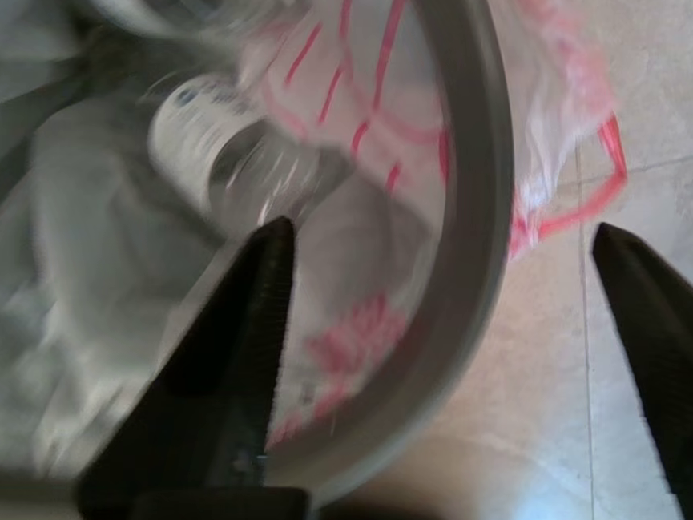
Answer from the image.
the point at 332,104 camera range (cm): 16.7
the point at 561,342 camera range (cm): 50.4
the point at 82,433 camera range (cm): 20.7
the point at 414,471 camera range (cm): 61.9
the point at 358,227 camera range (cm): 18.9
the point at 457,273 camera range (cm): 13.8
